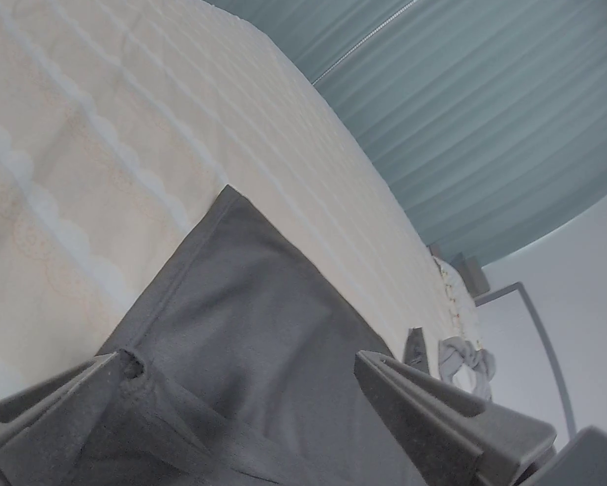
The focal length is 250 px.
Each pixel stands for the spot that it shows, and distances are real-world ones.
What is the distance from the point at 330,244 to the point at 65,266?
32.4 centimetres

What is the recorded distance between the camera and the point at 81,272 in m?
0.10

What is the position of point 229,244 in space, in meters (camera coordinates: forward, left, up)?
(0.201, 0.060, -0.002)

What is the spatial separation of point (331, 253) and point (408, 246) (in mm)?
677

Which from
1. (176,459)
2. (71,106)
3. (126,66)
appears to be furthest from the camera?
(126,66)

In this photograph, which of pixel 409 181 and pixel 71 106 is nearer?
pixel 71 106

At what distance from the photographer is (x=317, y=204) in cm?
40.6

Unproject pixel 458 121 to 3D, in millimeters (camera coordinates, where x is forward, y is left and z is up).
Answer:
(1339, -933, 672)

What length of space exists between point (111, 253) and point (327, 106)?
1.14 m

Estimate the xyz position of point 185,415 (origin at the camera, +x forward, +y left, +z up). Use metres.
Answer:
(0.118, 0.061, -0.100)

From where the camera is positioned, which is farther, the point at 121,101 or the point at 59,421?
the point at 121,101

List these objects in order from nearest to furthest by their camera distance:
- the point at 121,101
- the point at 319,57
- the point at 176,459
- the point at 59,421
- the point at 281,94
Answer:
the point at 59,421 < the point at 176,459 < the point at 121,101 < the point at 281,94 < the point at 319,57

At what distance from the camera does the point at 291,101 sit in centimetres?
60.5

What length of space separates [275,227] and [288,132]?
287 mm

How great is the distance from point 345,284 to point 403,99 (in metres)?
1.40

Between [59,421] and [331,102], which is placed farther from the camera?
[331,102]

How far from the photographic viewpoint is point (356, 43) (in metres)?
1.20

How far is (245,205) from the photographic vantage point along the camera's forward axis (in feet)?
0.76

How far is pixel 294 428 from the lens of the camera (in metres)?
0.18

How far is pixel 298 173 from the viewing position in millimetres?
403

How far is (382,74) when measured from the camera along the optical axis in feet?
4.19

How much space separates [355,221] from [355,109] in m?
1.16

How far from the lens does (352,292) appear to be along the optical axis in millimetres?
371
